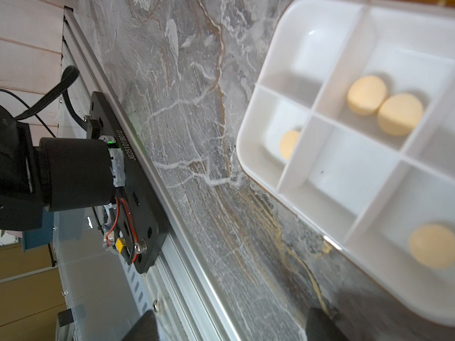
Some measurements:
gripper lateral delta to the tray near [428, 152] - 0.058 metres right
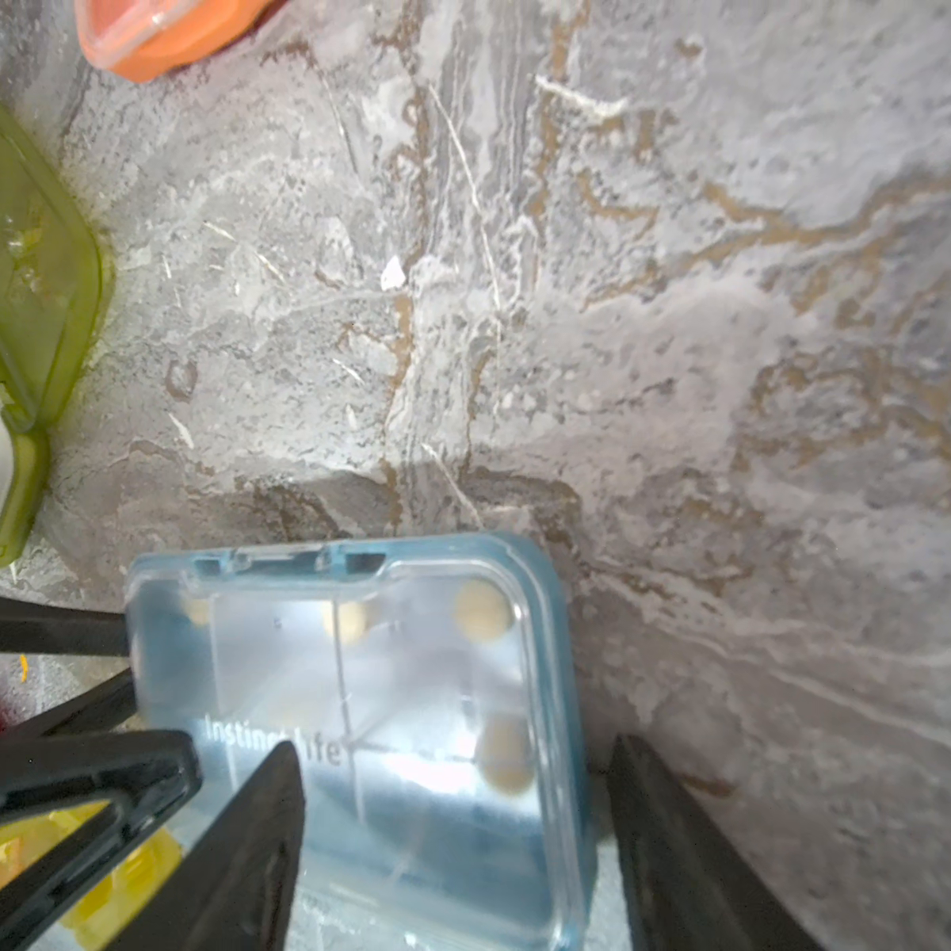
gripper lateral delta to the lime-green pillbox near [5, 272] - 0.159 metres left
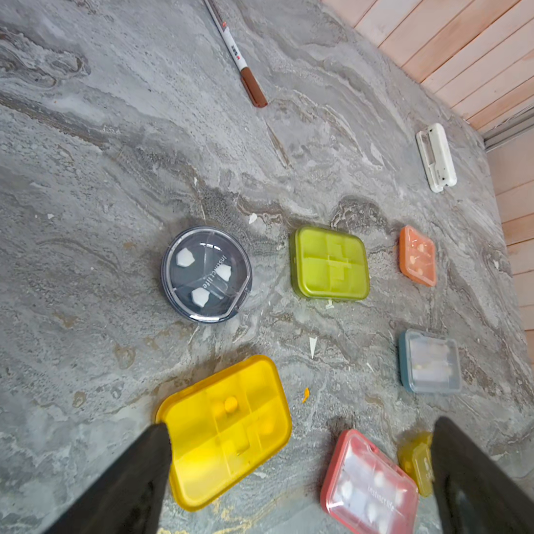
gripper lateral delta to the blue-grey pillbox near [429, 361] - 0.155 metres right
